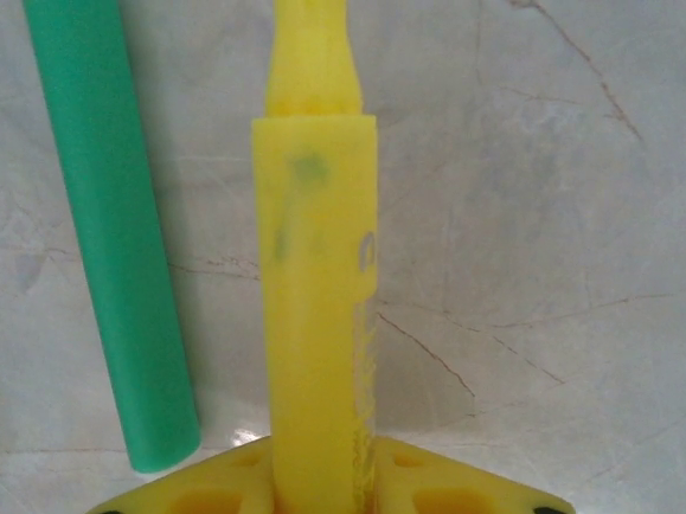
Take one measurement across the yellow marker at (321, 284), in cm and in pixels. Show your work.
Actual size ≈ 1.5 cm
Endpoints: (263, 284), (376, 284)
Size in the image = 376 - 263 = 113 px
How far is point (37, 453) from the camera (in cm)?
12.0
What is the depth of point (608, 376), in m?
0.09
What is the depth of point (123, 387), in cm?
9.1
